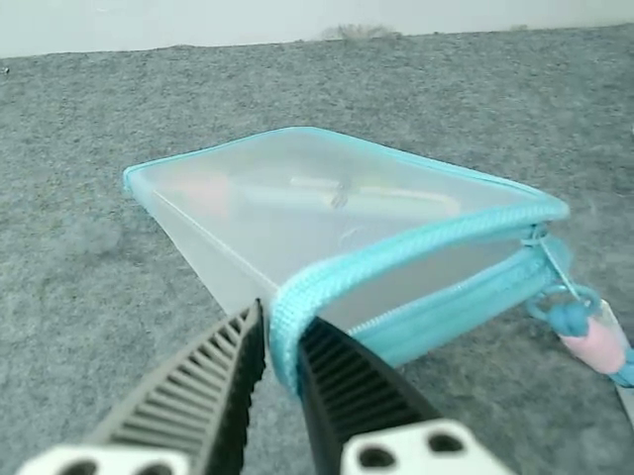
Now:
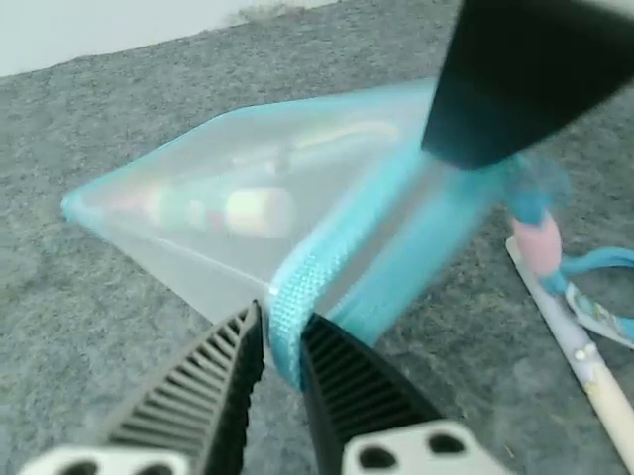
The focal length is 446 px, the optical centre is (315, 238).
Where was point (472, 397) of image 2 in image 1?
[532, 454]
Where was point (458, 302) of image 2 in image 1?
[526, 355]
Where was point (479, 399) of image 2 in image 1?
[539, 458]
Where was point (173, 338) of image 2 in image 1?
hidden
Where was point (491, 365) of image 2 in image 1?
[556, 427]
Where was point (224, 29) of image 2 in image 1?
[319, 41]
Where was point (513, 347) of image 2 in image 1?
[579, 413]
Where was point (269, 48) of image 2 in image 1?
[362, 68]
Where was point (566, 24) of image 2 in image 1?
moved
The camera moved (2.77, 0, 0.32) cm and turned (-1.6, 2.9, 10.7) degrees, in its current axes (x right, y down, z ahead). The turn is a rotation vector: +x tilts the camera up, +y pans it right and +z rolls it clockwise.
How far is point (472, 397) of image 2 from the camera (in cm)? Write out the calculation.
Same point in image 1: (532, 454)
Lens distortion: small
With the camera's turn undone = (532, 454) rotated by (1.6, -2.9, -10.7) degrees = (536, 394)
Disparity in x = 536 - 472 = 64 px
Pixels from centre = 536 - 315 = 221 px
Depth = (focal length · move right - pixels from centre · move ahead) / disparity = (446 · 2.77 - 221 · 0.32) / 64 = (1235.42 - 70.72) / 64 = 1164.7 / 64 = 18.2 cm
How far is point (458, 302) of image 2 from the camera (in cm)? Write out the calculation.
Same point in image 1: (526, 355)
Lens distortion: small
With the camera's turn undone = (526, 355) rotated by (1.6, -2.9, -10.7) degrees = (514, 301)
Disparity in x = 514 - 458 = 56 px
Pixels from centre = 514 - 315 = 199 px
Depth = (focal length · move right - pixels from centre · move ahead) / disparity = (446 · 2.77 - 199 · 0.32) / 56 = (1235.42 - 63.68) / 56 = 1171.74 / 56 = 20.9 cm
